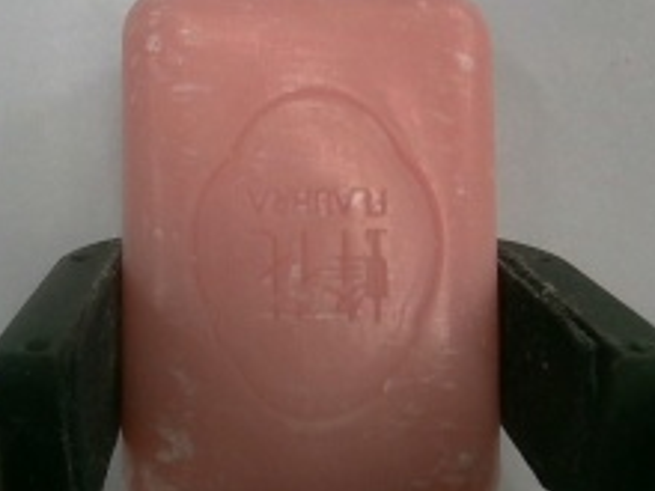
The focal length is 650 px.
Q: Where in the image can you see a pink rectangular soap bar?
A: 311,257
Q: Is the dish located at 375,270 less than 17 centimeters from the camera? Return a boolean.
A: Not in view
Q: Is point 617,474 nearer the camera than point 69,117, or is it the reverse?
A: point 617,474
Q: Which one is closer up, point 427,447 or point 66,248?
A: point 427,447
